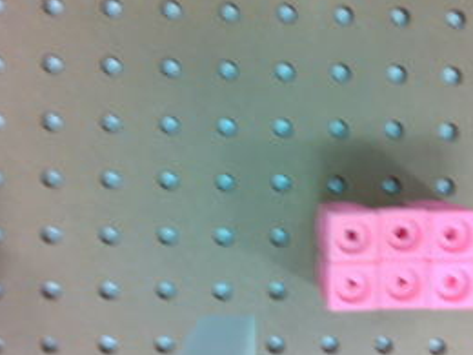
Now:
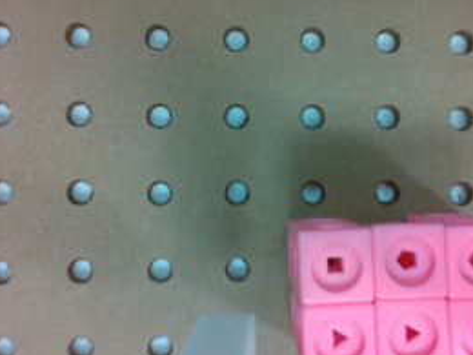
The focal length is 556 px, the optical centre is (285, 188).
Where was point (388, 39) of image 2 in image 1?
[398, 72]
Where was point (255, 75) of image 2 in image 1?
[296, 97]
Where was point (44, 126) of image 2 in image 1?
[145, 132]
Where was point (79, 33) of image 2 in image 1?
[170, 66]
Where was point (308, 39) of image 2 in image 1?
[338, 71]
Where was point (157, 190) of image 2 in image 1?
[223, 180]
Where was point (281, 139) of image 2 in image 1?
[314, 144]
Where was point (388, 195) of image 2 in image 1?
[391, 187]
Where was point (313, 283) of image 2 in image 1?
[336, 247]
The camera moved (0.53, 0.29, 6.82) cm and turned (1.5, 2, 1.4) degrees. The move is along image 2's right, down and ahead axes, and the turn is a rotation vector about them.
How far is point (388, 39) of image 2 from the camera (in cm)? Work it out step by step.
Same point in image 1: (398, 72)
Lens distortion: small
With the camera's turn undone = (398, 72) rotated by (-1.5, -2, -1.4) degrees = (375, 85)
Shift in y = 85 - 39 = 46 px
Pixels from centre = 85 - 188 = -103 px
Depth = (focal length * move down - pixels from centre * move ahead) / shift = (556 * 0.29 - (-103) * 6.82) / 46 = (161.24 - (-702.46)) / 46 = 863.7 / 46 = 18.8 cm
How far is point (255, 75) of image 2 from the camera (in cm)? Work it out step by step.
Same point in image 1: (296, 97)
Lens distortion: small
With the camera's turn undone = (296, 97) rotated by (-1.5, -2, -1.4) degrees = (275, 112)
Shift in y = 112 - 75 = 37 px
Pixels from centre = 112 - 188 = -76 px
Depth = (focal length * move down - pixels from centre * move ahead) / shift = (556 * 0.29 - (-76) * 6.82) / 37 = (161.24 - (-518.32)) / 37 = 679.56 / 37 = 18.4 cm
